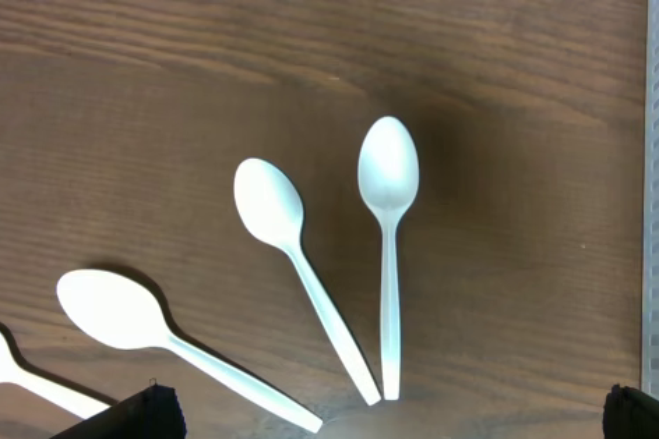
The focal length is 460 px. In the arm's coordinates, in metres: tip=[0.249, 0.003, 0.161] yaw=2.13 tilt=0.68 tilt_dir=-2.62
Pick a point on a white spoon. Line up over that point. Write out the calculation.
White spoon: pixel (388, 158)
Spot straight below the gripper: (375, 374)
Gap right in the image ~ 0.006 m
Gap up in the image ~ 0.130 m
Image right, in the arm's axes = (cos(yaw), sin(yaw)) = (cos(2.13), sin(2.13)) = (-0.531, 0.848)
Image up, in the arm's axes = (-sin(yaw), cos(yaw)) = (-0.848, -0.531)
Move = gap right * image right + gap up * image up = 0.006 * (-0.531, 0.848) + 0.130 * (-0.848, -0.531) = (-0.113, -0.064) m
Goal = tip + move = (0.249, 0.003) + (-0.113, -0.064) = (0.136, -0.061) m
Length of the move = sqrt((-0.113)**2 + (-0.064)**2) = 0.130 m
Lined up before moving (within 0.02 m)? 0.130 >= 0.02, so no
